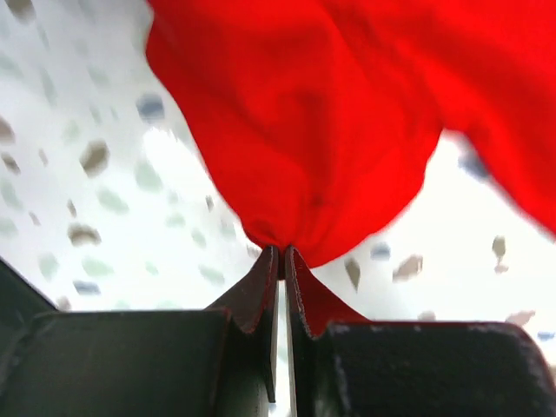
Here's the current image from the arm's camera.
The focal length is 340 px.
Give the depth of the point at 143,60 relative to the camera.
0.192 m
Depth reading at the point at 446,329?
0.033 m
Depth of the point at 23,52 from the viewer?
0.195 m
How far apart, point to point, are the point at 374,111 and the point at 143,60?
0.132 m
